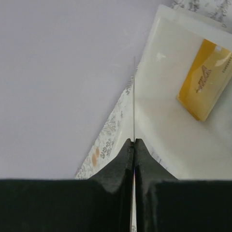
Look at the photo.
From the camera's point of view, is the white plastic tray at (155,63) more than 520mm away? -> No.
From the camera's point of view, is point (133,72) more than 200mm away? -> Yes.
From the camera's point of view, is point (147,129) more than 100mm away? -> Yes.
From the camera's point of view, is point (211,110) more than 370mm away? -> No.
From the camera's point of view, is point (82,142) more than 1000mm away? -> No.
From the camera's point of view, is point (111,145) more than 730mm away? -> No.
